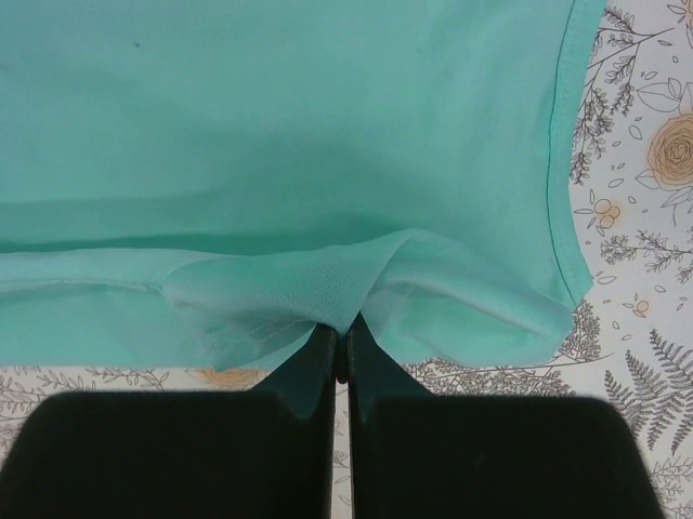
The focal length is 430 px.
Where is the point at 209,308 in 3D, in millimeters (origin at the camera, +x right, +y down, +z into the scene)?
(-55, 18, 170)

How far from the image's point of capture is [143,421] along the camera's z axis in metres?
0.032

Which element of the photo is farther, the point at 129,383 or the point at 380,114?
the point at 129,383

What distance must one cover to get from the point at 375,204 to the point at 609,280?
14.9 cm

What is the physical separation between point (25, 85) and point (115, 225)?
0.246ft

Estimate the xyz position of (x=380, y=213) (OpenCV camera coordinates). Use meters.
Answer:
(0.018, -0.027, 0.226)

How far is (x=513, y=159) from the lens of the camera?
0.743 ft

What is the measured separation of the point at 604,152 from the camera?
0.229 m

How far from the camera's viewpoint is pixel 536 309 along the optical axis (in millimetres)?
196

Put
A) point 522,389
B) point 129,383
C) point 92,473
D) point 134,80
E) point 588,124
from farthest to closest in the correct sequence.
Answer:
1. point 522,389
2. point 129,383
3. point 588,124
4. point 134,80
5. point 92,473

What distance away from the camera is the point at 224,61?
0.203 metres

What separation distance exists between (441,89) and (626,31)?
9.8 cm

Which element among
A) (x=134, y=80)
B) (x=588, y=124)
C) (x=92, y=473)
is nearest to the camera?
(x=92, y=473)

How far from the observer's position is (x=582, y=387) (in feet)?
0.888

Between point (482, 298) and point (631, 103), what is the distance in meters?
0.138

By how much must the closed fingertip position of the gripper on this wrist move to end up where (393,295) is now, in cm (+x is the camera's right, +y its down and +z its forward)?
(2.4, -0.4, 5.6)

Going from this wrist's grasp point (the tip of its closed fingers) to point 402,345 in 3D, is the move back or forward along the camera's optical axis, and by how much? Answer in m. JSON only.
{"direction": "forward", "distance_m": 0.081}

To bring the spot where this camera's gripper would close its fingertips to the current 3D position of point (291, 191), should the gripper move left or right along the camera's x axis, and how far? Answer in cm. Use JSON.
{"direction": "left", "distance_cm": 2.7}

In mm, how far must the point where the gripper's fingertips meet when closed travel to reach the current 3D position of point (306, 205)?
91

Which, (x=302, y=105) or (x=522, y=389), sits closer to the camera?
(x=302, y=105)

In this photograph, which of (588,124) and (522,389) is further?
(522,389)

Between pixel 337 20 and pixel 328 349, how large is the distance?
6.66 inches

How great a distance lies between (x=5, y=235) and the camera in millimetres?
218

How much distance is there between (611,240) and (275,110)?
0.201 m

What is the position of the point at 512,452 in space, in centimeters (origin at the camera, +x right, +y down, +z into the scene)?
(1.2, 1.4, 3.1)

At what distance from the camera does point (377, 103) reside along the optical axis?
214 mm

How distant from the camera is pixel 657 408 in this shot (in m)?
0.280
